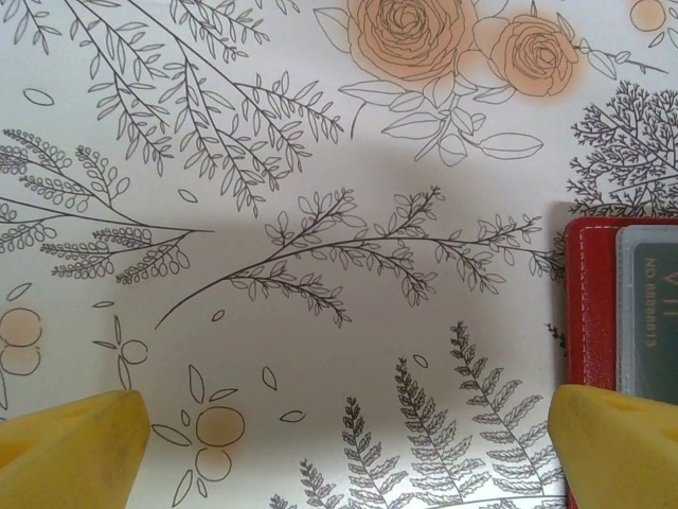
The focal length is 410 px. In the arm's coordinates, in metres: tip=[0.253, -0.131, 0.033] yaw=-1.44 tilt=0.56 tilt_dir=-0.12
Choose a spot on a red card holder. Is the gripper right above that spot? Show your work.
Red card holder: pixel (589, 235)
Going straight down, the gripper lands at: (338, 385)
Error right in the picture ≈ 0.072 m
Error up in the picture ≈ 0.041 m
Picture right, in the arm's axes = (cos(yaw), sin(yaw)) = (cos(-1.44), sin(-1.44)) = (0.130, -0.991)
Picture up, in the arm's axes = (-sin(yaw), cos(yaw)) = (0.991, 0.130)
Move = error right · picture right + error up · picture up = 0.072 · (0.130, -0.991) + 0.041 · (0.991, 0.130) = (0.050, -0.066) m
Goal = tip + move = (0.253, -0.131) + (0.050, -0.066) = (0.303, -0.197) m
Distance to move = √(0.050² + (-0.066)²) = 0.083 m
Lined up (within 0.02 m)? 0.083 ≥ 0.02, so no
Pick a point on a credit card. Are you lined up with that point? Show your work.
Credit card: pixel (646, 248)
Going straight down, the gripper lands at: (338, 385)
Error right in the picture ≈ 0.088 m
Error up in the picture ≈ 0.037 m
Picture right, in the arm's axes = (cos(yaw), sin(yaw)) = (cos(-1.44), sin(-1.44)) = (0.130, -0.991)
Picture up, in the arm's axes = (-sin(yaw), cos(yaw)) = (0.991, 0.130)
Move = error right · picture right + error up · picture up = 0.088 · (0.130, -0.991) + 0.037 · (0.991, 0.130) = (0.048, -0.082) m
Goal = tip + move = (0.253, -0.131) + (0.048, -0.082) = (0.301, -0.213) m
Distance to move = √(0.048² + (-0.082)²) = 0.095 m
Lined up (within 0.02 m)? 0.095 ≥ 0.02, so no
